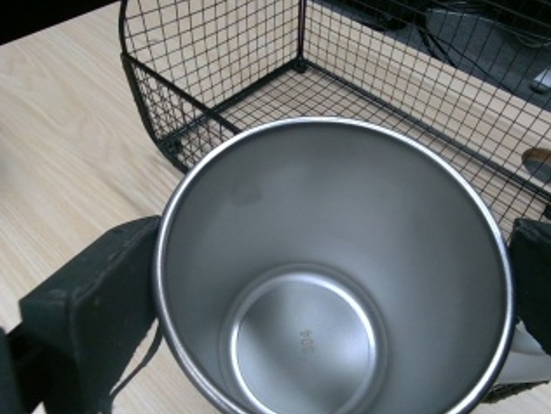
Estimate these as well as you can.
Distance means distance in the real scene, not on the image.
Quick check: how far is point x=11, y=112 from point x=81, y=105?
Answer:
6.5 centimeters
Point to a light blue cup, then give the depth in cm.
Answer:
no light blue cup in view
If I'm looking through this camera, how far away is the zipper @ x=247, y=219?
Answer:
no zipper in view
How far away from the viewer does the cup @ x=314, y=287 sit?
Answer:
12.1 centimeters
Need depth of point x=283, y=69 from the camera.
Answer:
42.6 centimeters
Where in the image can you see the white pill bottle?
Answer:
not visible
